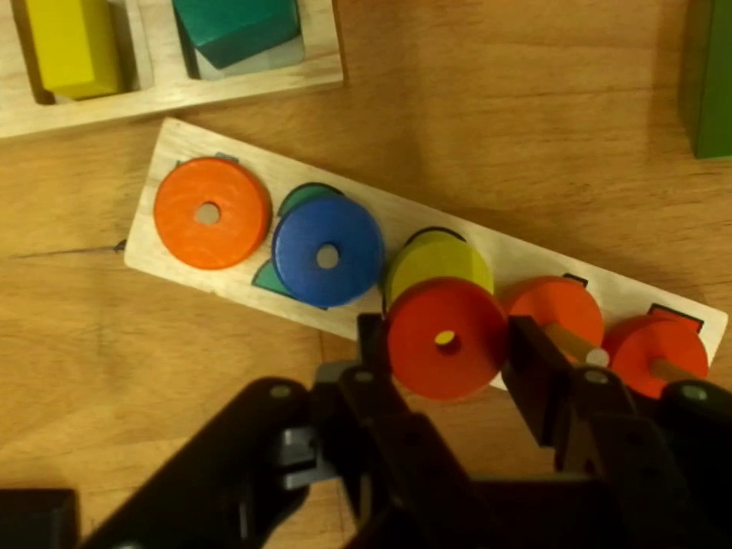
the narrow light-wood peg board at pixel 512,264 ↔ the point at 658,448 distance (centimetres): 11.0
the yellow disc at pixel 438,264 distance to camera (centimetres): 18.3
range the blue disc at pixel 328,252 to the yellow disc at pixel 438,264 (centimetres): 3.6
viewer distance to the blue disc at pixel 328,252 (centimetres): 18.2
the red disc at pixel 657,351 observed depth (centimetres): 19.9
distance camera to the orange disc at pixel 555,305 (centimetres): 19.2
